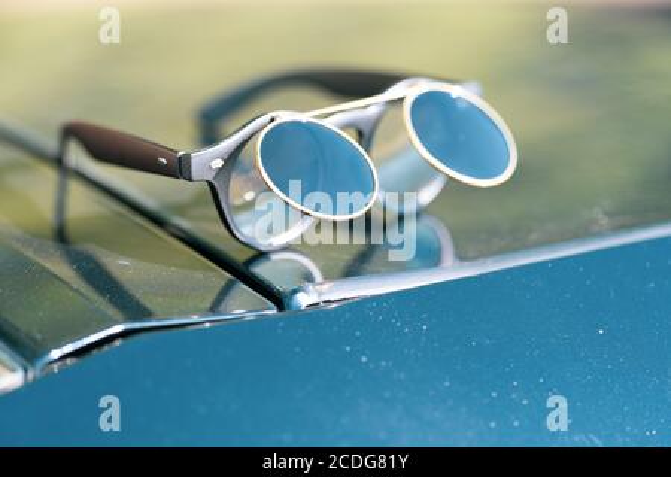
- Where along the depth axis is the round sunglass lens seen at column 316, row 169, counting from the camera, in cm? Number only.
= 68.7
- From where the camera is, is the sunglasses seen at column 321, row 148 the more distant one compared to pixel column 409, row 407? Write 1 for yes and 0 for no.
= 1
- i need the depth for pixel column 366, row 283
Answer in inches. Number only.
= 25.6
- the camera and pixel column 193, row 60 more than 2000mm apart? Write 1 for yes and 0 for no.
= 0
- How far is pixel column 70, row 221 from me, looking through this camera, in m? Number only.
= 0.724
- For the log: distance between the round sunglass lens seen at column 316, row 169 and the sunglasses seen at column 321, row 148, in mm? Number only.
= 10
